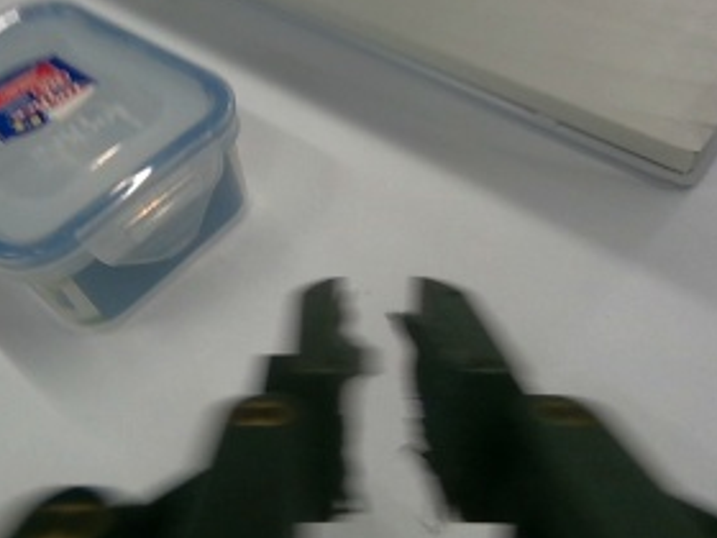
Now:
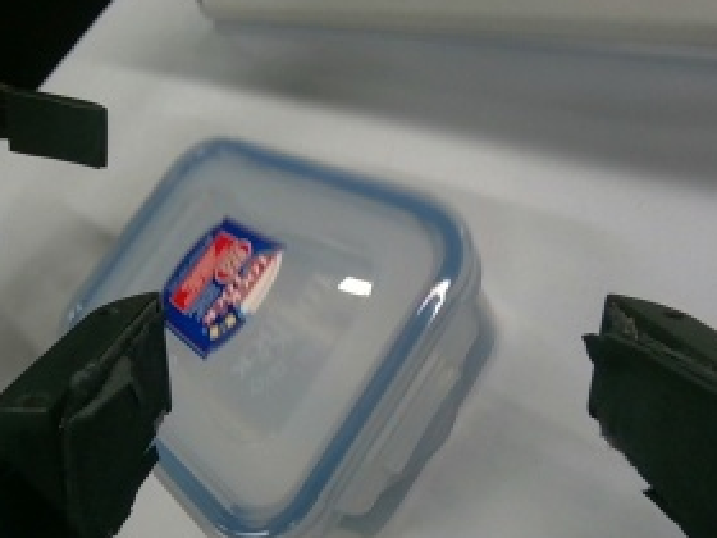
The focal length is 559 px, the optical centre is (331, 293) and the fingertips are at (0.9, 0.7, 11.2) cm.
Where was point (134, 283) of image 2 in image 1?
out of view
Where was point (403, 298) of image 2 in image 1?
[177, 128]
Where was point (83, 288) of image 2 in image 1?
out of view
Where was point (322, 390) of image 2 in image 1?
[96, 174]
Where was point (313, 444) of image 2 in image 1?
[78, 204]
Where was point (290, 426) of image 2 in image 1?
[62, 194]
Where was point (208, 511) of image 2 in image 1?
out of view
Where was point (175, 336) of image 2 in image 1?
out of view
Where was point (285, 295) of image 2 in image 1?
[87, 112]
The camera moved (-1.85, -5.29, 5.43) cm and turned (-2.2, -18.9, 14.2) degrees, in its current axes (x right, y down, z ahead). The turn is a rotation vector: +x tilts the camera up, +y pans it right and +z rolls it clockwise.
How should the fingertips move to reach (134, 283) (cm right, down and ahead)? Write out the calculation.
Same point in image 1: out of view, so can't triangulate
Depth by eye ≈ 17.6 cm
Right of the camera = (x - centre x) × depth / focal length = (134 - 331) × 17.6 / 559 = -6.2 cm
Down from the camera = (y - centre y) × depth / focal length = (283 - 293) × 17.6 / 559 = -0.3 cm
From the fingertips = (right, down, depth) - fingertips = (-6.2, -0.3, 17.6) - (0.9, 0.7, 11.2) = (-7.1, -1.0, 6.4) cm
Between the fingers? no
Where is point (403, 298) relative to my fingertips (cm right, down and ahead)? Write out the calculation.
Same point in image 1: (177, 128)
Lens distortion: small
Corrected for the turn = (177, 128) rotated by (2.2, 18.9, -14.2) degrees = (326, 132)
Disparity in y = 132 - 298 = -166 px
Pixels from centre = 132 - 293 = -161 px
Depth = (focal length × move down - pixels from centre × move ahead) / disparity = (559 × (-5.29) - (-161) × 5.43) / (-166) = (-2957.11 - (-874.23)) / (-166) = -2082.88 / (-166) = 12.5 cm
Right of the camera = (x - centre x) × depth / focal length = (403 - 331) × 12.5 / 559 = 1.6 cm
Down from the camera = (y - centre y) × depth / focal length = (298 - 293) × 12.5 / 559 = 0.1 cm
From the fingertips = (right, down, depth) - fingertips = (1.6, 0.1, 12.5) - (0.9, 0.7, 11.2) = (0.7, -0.6, 1.3) cm
Between the fingers? maybe
